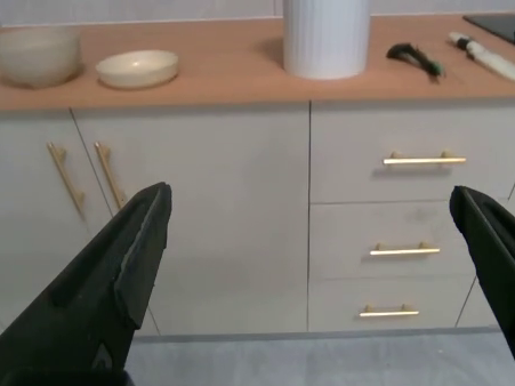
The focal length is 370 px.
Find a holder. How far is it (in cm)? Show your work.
Location: (324, 37)
Edge pixels: (283, 39), (368, 39)
Size in pixels = 368 - 283 = 85 px
Physical size: about 12.9 cm
Depth = focal length * physical size / size in pixels = 370 * 12.9 / 85 = 56.2 cm
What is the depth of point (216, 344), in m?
1.026
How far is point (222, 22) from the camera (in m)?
0.962
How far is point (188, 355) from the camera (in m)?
1.009
